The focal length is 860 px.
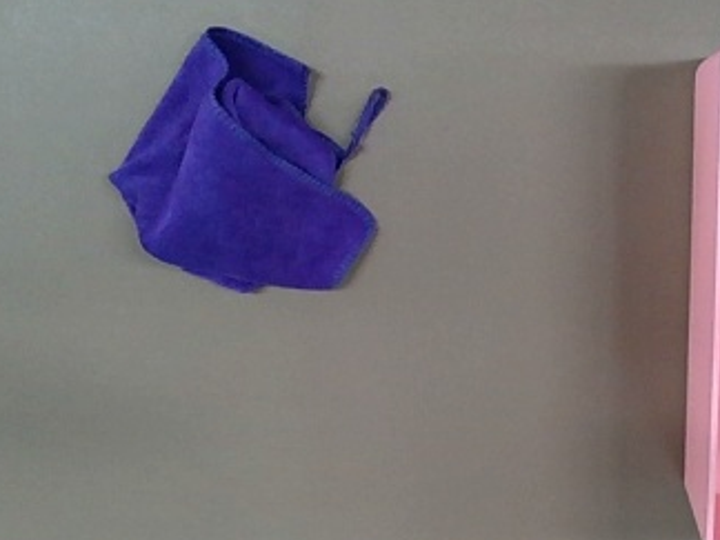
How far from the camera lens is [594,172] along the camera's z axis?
0.553 metres

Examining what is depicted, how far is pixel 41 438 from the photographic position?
0.643 metres

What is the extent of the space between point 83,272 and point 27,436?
130 millimetres

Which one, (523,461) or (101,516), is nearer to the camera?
(523,461)

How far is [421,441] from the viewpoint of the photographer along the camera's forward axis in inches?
23.79

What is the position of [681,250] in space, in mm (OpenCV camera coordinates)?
(214, -14, 553)

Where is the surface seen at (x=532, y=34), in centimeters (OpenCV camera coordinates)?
(10.9, -14.9, 54.4)

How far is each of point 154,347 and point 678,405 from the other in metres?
0.367

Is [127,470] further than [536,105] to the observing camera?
Yes

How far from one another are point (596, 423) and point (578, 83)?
232 millimetres

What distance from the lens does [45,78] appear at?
0.594 meters

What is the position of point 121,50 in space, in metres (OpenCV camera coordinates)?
(-0.149, -0.139, 0.584)

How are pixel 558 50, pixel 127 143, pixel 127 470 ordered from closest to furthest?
1. pixel 558 50
2. pixel 127 143
3. pixel 127 470

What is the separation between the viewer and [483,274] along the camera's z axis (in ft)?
1.891

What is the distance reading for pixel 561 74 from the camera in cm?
54.5

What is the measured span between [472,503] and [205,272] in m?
0.246

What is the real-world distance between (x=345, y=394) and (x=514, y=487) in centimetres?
13.8

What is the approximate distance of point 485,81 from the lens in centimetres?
55.3

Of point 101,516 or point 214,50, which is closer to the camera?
point 214,50

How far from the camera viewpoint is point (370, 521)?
0.621 m

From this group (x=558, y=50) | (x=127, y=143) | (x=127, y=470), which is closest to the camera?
(x=558, y=50)

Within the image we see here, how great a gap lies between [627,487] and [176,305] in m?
0.341

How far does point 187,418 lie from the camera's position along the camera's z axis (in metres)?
0.625
